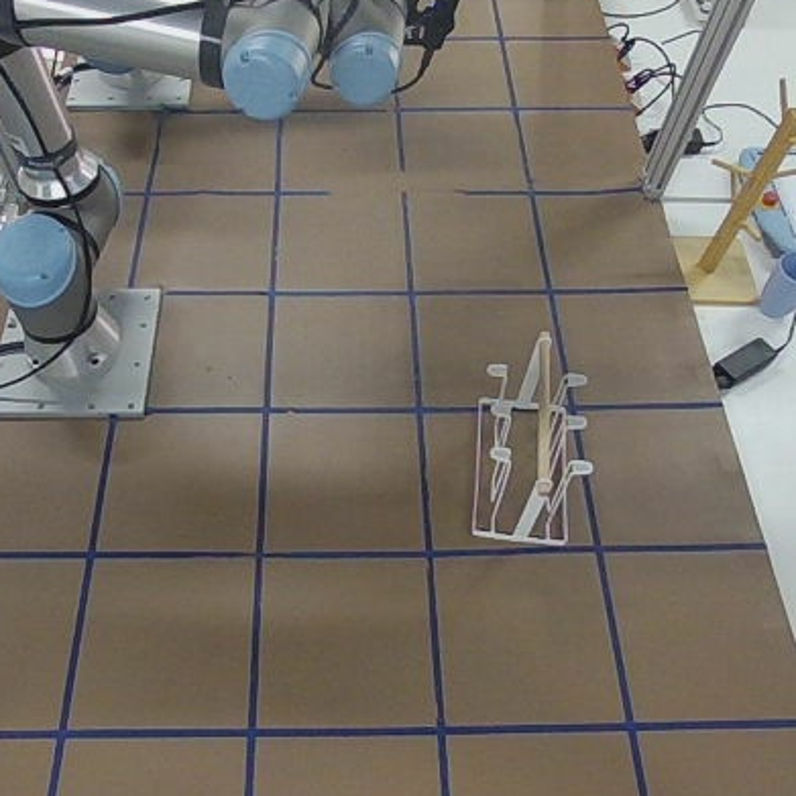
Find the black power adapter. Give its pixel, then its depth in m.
(750, 357), 1.293 m
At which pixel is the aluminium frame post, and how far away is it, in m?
(731, 11), 1.102 m
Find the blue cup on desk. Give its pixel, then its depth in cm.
(794, 275), 130.3 cm
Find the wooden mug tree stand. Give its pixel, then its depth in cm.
(721, 269), 140.2 cm
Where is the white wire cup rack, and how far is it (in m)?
(522, 450), 1.138 m
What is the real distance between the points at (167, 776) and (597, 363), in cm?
88.2
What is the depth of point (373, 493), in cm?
110.9
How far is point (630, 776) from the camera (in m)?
0.91
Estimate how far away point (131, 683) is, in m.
0.98
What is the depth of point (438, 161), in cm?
145.7
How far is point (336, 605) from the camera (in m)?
1.03
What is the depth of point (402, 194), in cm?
141.3
